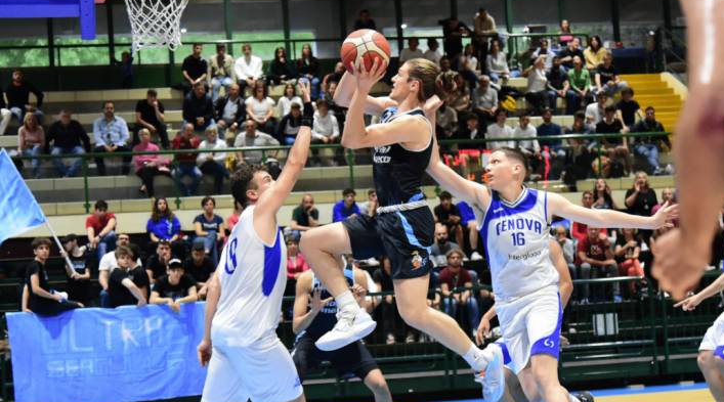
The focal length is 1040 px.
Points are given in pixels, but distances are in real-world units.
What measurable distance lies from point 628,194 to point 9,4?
10564mm

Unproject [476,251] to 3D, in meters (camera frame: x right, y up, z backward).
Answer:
(1.85, -0.81, -16.82)

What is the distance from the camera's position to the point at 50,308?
513 inches

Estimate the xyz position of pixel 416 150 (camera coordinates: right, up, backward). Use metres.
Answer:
(0.40, 0.37, -7.60)

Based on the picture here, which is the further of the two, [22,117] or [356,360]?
[22,117]

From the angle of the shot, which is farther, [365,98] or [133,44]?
[133,44]

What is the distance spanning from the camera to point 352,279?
10.6 metres

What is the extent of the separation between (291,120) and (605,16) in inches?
537

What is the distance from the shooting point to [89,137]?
20435 millimetres

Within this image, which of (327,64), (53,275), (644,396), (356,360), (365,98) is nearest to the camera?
(365,98)

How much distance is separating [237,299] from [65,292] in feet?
27.5

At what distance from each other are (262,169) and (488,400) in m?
2.51

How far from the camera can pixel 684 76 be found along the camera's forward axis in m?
24.9

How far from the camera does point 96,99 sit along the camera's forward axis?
74.4 feet

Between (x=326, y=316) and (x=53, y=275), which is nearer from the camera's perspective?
(x=326, y=316)

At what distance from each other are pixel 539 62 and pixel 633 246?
795cm

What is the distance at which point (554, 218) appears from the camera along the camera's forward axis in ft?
55.0

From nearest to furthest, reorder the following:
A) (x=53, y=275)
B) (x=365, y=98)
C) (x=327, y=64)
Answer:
(x=365, y=98) → (x=53, y=275) → (x=327, y=64)

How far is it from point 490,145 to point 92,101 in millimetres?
9269

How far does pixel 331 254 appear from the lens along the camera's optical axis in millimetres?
7613

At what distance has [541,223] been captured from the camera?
784 cm

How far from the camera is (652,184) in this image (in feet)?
60.5

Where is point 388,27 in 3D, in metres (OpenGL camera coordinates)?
(0.73, 4.74, -28.31)
